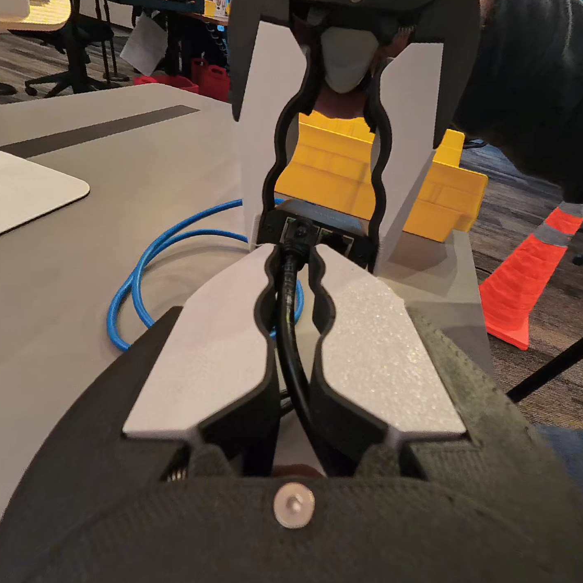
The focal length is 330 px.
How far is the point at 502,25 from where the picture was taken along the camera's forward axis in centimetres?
19.0

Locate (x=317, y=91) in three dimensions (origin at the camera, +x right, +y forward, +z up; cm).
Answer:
(1.4, 17.2, 10.9)

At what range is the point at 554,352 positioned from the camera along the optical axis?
139.6 cm

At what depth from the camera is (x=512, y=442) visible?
0.203 ft

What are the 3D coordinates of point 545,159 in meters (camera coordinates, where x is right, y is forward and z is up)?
(0.201, 0.253, 0.106)

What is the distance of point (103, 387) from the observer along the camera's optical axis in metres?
0.073

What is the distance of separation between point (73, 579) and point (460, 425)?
2.54 inches

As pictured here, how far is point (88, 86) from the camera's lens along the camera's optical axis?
7.101 feet

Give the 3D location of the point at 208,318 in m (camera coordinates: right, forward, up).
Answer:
(-0.022, 0.090, -0.007)

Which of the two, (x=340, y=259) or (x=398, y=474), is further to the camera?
(x=340, y=259)

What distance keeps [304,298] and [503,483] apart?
25.9cm

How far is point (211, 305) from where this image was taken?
95 mm

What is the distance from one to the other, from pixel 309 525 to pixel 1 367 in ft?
0.815

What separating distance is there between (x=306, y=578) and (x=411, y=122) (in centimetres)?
15.3

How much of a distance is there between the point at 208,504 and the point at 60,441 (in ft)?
0.109

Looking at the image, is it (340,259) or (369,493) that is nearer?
(369,493)

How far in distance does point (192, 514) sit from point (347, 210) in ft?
1.452

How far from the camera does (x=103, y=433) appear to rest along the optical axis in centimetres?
6.5

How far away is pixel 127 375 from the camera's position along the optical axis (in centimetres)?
7.5

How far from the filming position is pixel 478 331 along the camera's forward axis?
32.3 centimetres
